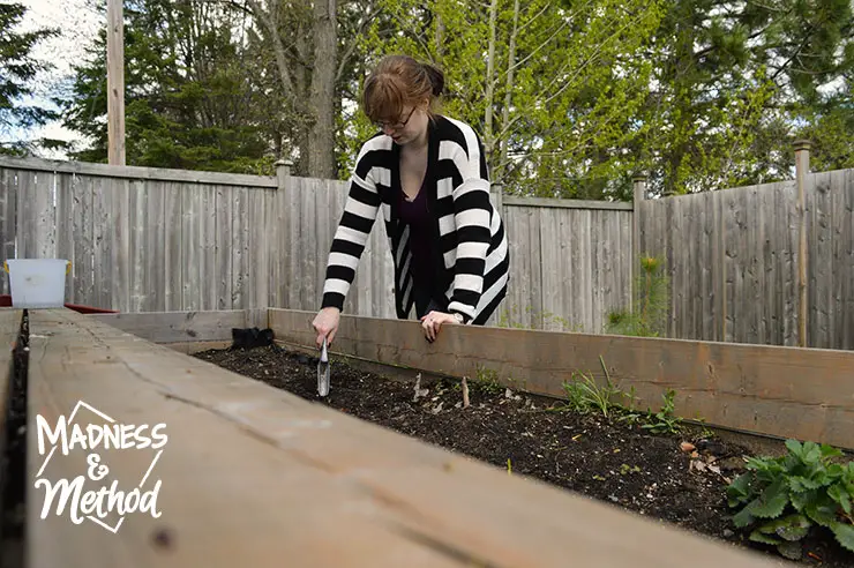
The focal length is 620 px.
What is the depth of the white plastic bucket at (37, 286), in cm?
285.0
